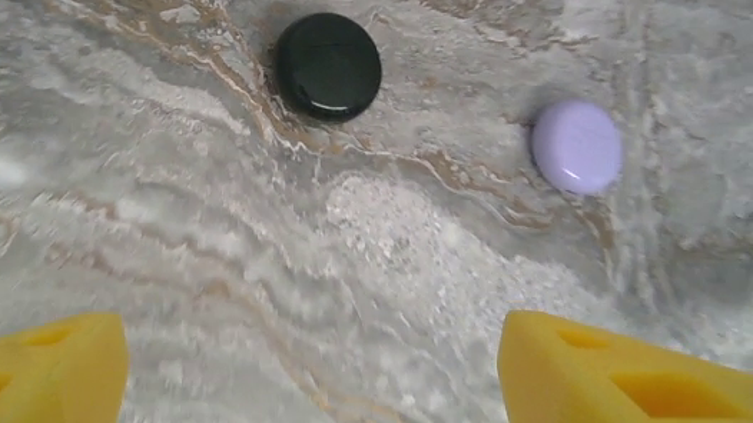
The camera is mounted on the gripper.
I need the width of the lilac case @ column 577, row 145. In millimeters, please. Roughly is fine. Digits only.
48

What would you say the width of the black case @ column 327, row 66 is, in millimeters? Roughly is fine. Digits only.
48

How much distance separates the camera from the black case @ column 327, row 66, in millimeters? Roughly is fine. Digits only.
239

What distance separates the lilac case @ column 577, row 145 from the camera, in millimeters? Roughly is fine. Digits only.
279

